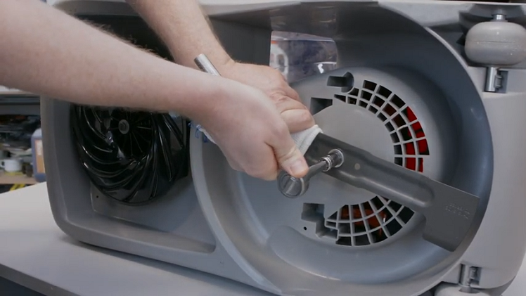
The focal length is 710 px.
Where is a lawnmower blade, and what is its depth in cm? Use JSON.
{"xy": [403, 190], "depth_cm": 79.5}
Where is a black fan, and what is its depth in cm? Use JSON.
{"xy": [131, 150], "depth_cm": 104.3}
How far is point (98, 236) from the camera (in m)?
1.02
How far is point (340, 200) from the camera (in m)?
0.86
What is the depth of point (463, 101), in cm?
80.5
